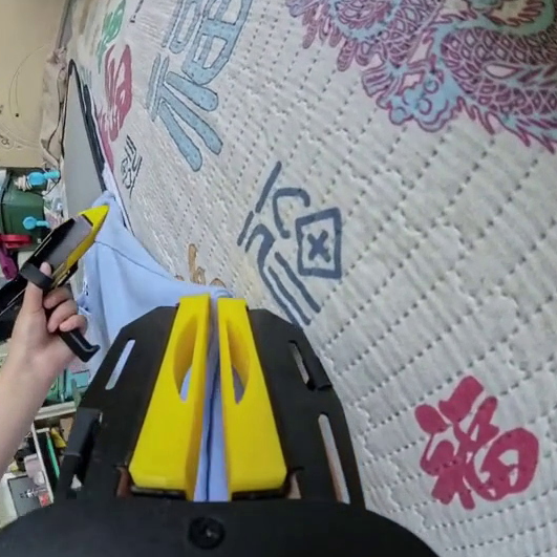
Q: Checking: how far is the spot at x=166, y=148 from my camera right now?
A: 27.7 centimetres
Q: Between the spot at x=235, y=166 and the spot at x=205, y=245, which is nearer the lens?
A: the spot at x=235, y=166
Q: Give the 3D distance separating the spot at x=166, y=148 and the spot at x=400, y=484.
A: 33.7 centimetres
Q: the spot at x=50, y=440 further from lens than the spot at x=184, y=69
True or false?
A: true
